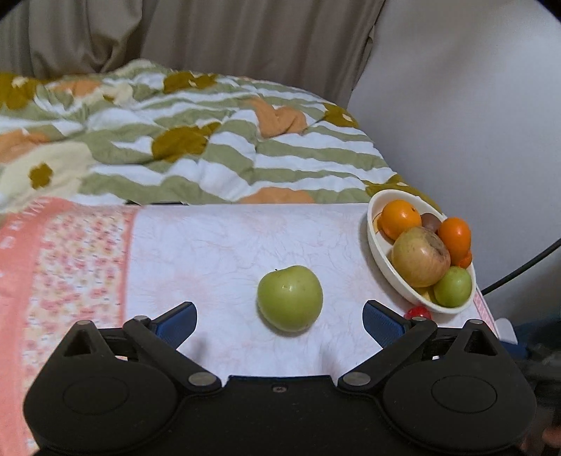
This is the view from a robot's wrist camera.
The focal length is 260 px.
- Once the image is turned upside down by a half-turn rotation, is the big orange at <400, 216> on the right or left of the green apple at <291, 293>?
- Left
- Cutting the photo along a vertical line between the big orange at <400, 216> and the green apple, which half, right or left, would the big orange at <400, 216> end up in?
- Right
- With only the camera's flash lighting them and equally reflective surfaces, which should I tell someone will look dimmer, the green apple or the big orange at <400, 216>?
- The big orange
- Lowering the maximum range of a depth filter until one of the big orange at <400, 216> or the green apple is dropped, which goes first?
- The big orange
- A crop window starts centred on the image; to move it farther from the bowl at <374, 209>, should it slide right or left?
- Left
